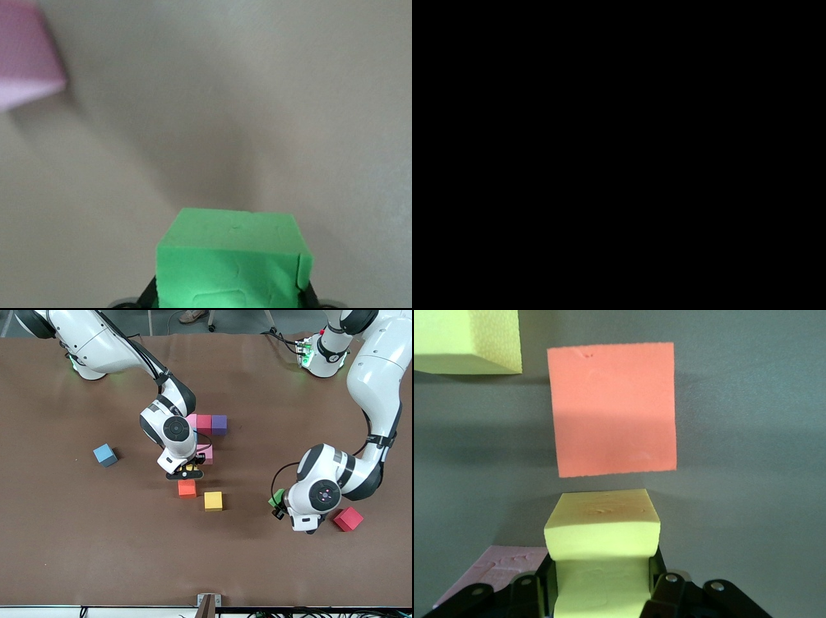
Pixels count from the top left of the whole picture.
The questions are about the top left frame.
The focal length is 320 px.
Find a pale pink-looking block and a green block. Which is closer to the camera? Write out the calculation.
Pale pink-looking block: pixel (19, 54), depth: about 20.5 cm
Green block: pixel (230, 288), depth: about 12.2 cm
Comparison: 12.2 < 20.5
Closer to the camera: green block
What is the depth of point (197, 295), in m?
0.122
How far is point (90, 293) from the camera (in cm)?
29.3
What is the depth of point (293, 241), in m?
0.136
